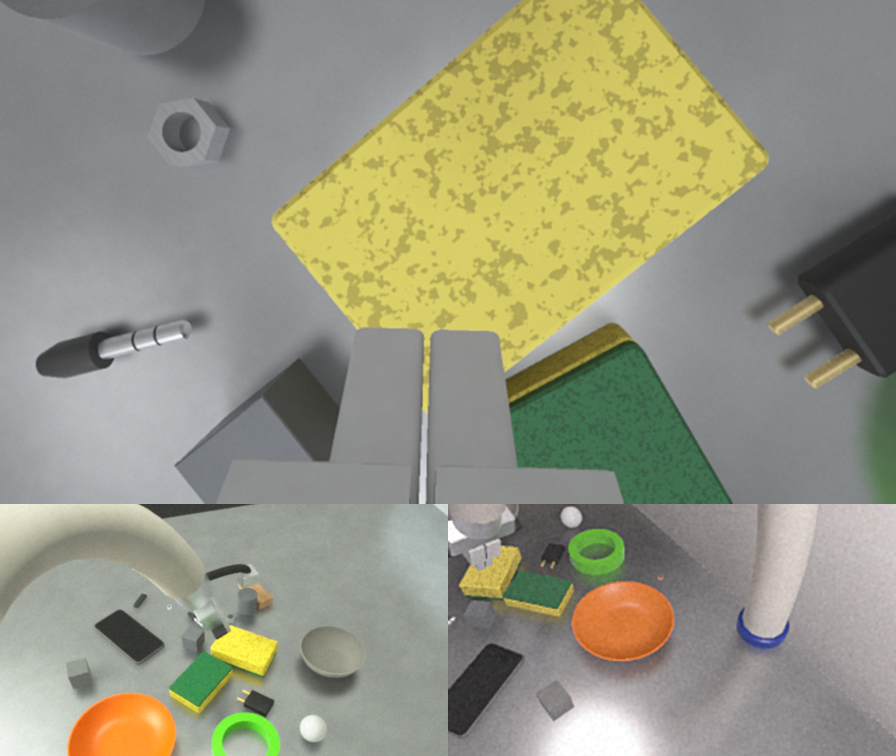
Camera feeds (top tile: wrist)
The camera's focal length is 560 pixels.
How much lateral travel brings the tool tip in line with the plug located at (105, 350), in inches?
4.1 inches left
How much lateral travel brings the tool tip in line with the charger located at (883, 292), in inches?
4.9 inches right
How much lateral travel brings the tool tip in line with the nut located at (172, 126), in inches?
3.2 inches left
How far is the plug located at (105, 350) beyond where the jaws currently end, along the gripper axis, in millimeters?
56 millimeters
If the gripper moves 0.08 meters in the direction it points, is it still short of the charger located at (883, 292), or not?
No
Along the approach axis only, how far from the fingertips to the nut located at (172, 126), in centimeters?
8.8 centimeters
